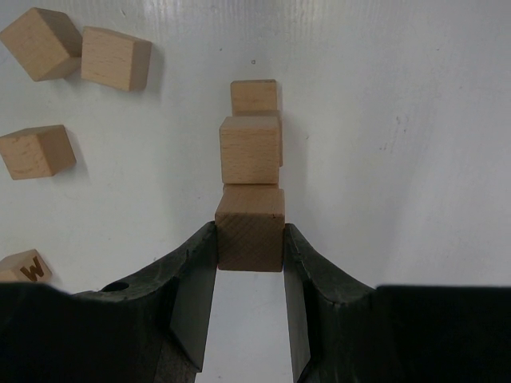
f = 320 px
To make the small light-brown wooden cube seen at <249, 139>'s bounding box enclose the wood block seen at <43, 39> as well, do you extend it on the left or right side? left
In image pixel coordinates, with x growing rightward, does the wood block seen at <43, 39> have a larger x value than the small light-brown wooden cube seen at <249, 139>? no
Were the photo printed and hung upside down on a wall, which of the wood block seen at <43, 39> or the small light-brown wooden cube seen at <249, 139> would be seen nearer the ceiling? the small light-brown wooden cube
